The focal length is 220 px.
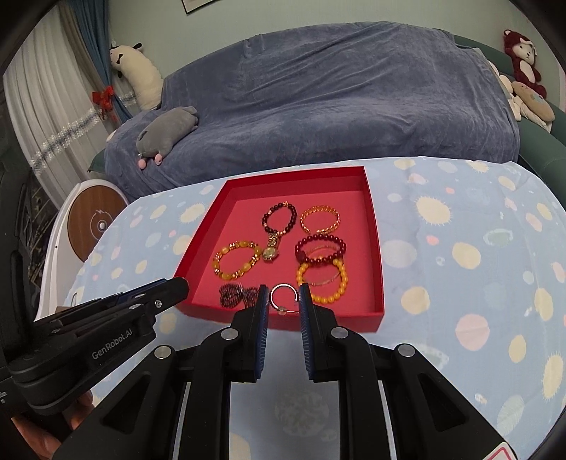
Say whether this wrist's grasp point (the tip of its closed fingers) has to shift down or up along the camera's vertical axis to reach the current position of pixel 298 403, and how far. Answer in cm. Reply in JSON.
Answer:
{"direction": "down", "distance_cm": 12.0}

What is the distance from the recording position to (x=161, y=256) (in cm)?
36.2

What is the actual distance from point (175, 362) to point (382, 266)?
0.24 meters

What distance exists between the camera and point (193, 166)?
0.92 metres

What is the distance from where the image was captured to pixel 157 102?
125.7cm

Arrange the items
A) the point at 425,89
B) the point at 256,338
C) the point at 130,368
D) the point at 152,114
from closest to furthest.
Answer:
the point at 256,338 → the point at 130,368 → the point at 425,89 → the point at 152,114

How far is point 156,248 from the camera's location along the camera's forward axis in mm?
384

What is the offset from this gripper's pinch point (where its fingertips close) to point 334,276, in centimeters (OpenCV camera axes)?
(5.8, 0.9, 12.5)

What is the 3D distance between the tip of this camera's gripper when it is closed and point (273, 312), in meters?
0.07

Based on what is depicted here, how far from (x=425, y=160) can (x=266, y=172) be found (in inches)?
13.84

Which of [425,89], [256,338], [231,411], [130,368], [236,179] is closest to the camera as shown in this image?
[256,338]

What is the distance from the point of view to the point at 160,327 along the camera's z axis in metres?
0.26

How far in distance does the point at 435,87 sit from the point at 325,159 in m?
0.77

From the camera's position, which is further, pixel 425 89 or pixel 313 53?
pixel 313 53

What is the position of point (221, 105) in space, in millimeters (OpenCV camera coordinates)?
(-386, -826, 1142)

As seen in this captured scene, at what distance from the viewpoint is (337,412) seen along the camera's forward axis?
0.15 meters

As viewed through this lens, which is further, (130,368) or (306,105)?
(306,105)

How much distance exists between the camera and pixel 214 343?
0.07m

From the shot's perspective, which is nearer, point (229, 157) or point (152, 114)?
point (229, 157)

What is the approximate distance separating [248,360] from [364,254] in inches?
8.96

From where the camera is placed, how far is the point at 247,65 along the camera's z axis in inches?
39.53

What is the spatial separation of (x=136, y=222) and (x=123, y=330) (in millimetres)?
534

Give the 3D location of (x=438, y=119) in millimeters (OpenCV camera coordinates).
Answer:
(626, -480, 625)

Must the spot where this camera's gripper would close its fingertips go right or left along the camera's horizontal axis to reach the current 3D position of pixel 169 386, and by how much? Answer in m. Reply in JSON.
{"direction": "left", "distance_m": 0.038}

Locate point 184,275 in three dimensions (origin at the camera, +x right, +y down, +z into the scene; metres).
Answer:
(-0.132, 0.049, 0.268)

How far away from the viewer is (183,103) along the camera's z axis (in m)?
1.20

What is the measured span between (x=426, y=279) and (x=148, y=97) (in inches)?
78.02
